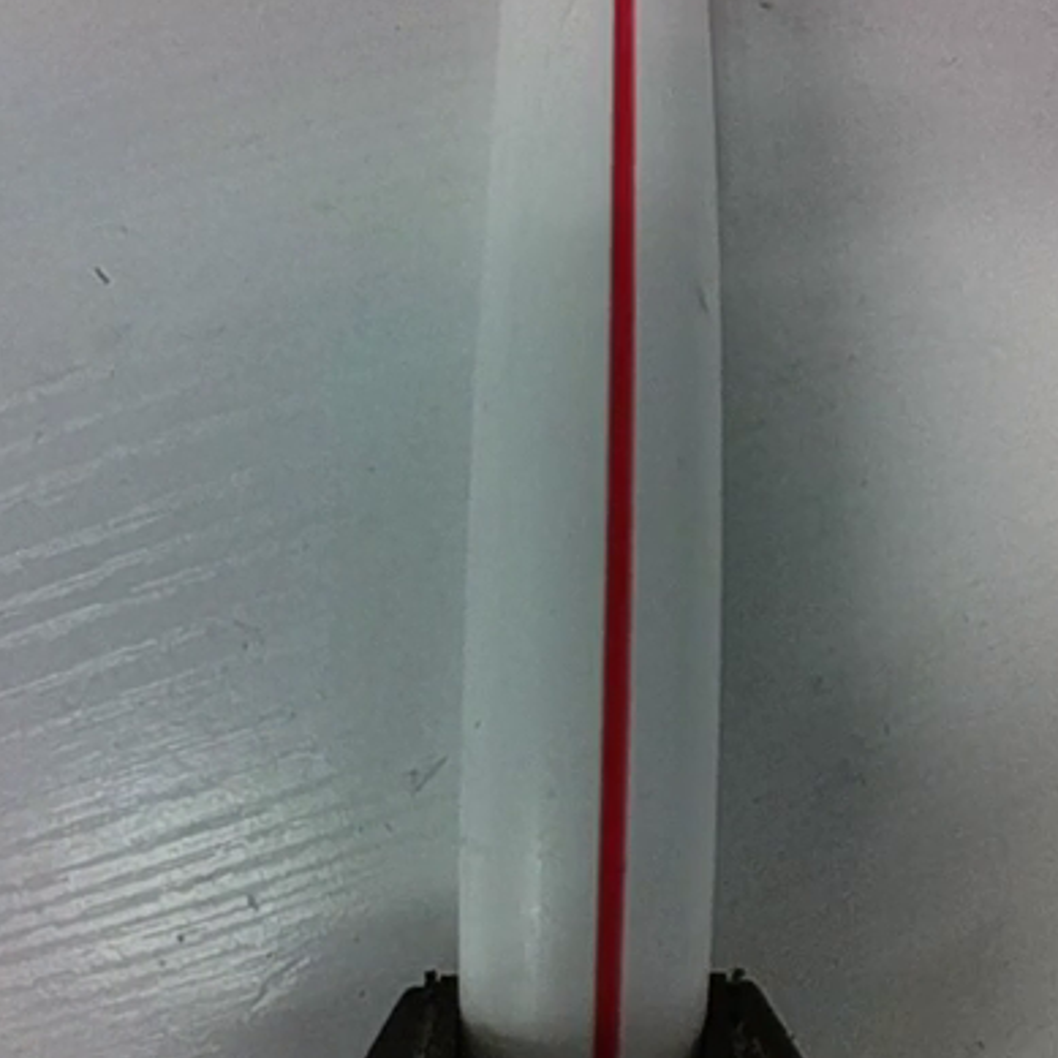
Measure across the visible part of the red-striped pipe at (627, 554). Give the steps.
Actual size: about 2.8 cm
Opposite edges: (469, 552), (719, 556)
Size in pixels = sqrt((719 - 469)^2 + (556 - 552)^2) = 250 px
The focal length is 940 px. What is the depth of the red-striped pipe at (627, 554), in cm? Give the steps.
Depth = focal length * actual size / size in pixels = 940 * 2.8 / 250 = 10.5 cm
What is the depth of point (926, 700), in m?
0.11
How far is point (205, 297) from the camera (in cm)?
10.4
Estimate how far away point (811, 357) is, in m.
0.11
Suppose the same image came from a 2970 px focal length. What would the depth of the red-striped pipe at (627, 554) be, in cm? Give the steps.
Depth = focal length * actual size / size in pixels = 2970 * 2.8 / 250 = 33.3 cm
